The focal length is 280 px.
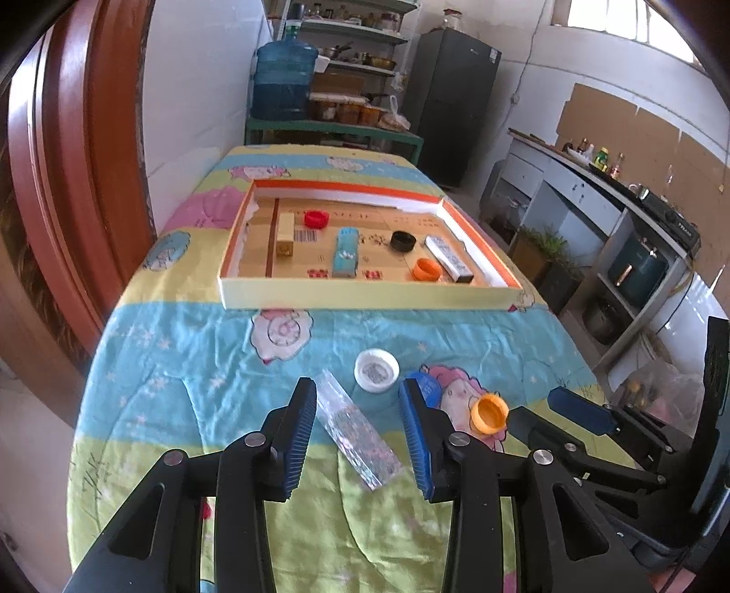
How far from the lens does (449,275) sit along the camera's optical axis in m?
0.317

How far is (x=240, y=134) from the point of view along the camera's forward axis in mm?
825

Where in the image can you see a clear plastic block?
[351, 429]

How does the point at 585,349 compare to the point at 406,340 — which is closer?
the point at 406,340

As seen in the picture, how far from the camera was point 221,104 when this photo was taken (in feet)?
1.558

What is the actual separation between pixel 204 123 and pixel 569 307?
153.6 centimetres

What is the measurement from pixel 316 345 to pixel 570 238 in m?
1.718

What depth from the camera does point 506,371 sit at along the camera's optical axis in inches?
8.98

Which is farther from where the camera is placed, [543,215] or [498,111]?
[498,111]

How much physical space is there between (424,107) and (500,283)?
2.156 meters

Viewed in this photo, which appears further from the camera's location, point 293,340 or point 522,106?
point 522,106

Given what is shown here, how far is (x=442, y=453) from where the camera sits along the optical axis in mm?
74

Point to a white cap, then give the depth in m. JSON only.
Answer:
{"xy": [376, 370], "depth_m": 0.197}

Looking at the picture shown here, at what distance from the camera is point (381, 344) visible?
223 mm

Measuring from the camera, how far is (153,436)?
0.431 feet

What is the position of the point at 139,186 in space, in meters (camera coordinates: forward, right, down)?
(0.215, -0.241, -0.138)

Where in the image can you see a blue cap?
[426, 386]

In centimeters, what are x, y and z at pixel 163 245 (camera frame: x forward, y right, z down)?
(26.2, -22.8, -7.8)

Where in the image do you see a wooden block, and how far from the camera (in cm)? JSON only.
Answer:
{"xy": [285, 235], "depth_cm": 27.5}

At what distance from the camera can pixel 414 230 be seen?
375 millimetres

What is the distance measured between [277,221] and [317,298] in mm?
157
